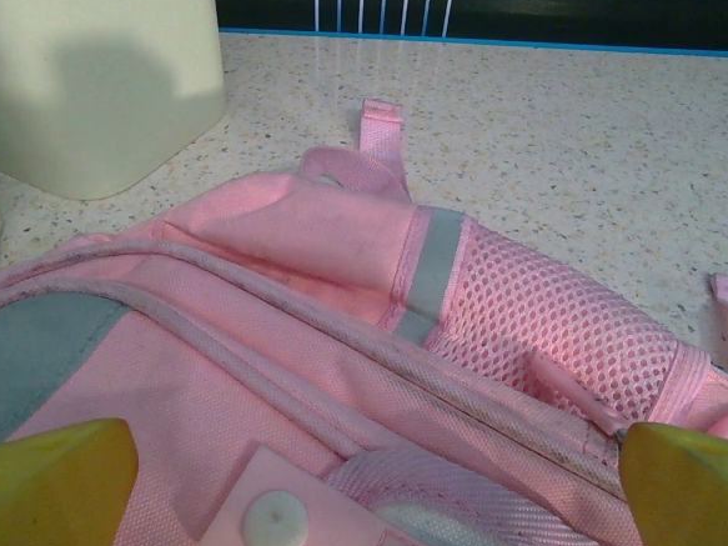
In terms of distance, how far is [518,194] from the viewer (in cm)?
26.5

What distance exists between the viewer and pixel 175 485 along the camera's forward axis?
108mm

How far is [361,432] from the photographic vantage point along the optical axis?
0.12m

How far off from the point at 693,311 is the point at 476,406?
0.15 meters

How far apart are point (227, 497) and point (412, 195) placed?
0.18m

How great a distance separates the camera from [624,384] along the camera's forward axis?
5.31 inches

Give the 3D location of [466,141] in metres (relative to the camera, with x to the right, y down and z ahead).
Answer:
(0.063, -0.080, 0.296)

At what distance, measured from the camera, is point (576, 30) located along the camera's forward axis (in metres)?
0.43

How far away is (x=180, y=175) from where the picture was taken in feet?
0.85

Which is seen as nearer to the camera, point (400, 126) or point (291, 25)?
point (400, 126)

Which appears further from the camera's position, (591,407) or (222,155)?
(222,155)

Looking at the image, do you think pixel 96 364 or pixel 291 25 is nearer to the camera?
pixel 96 364

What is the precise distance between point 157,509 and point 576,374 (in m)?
0.11

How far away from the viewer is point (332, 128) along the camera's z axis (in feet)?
0.97

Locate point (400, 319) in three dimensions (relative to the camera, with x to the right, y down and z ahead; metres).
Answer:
(0.011, 0.014, 0.148)

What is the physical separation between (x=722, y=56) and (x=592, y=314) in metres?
0.40

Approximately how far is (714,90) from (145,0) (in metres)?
0.40

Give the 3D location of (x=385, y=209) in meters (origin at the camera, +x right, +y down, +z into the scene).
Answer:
(0.007, -0.021, 0.159)

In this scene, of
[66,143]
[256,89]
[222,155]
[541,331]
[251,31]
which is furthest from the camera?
[251,31]

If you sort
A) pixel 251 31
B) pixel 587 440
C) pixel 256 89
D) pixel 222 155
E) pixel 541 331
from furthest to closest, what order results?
pixel 251 31 > pixel 256 89 > pixel 222 155 > pixel 541 331 > pixel 587 440

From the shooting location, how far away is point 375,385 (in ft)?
0.42

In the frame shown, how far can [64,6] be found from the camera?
0.616 ft

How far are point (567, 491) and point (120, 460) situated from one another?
9.5 centimetres
